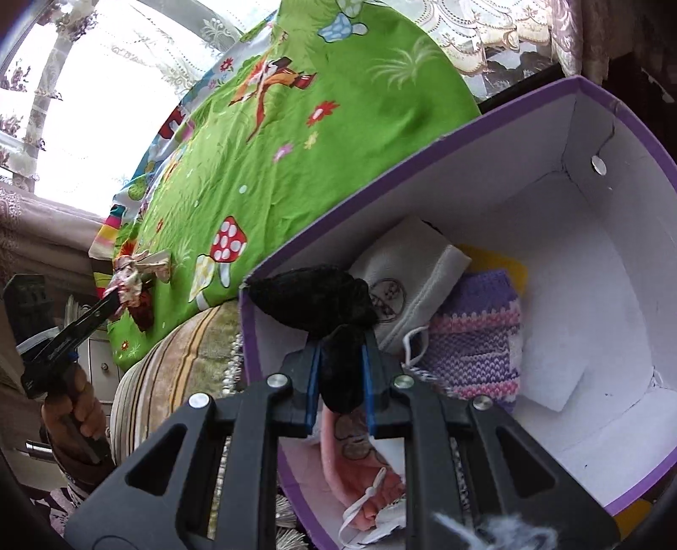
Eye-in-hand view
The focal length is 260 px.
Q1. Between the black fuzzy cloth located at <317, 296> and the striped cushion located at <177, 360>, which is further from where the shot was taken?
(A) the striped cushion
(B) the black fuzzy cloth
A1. (A)

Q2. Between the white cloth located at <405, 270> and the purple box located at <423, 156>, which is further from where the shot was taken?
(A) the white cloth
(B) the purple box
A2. (A)

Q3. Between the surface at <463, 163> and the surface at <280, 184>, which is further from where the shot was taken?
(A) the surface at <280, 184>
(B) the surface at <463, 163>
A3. (A)

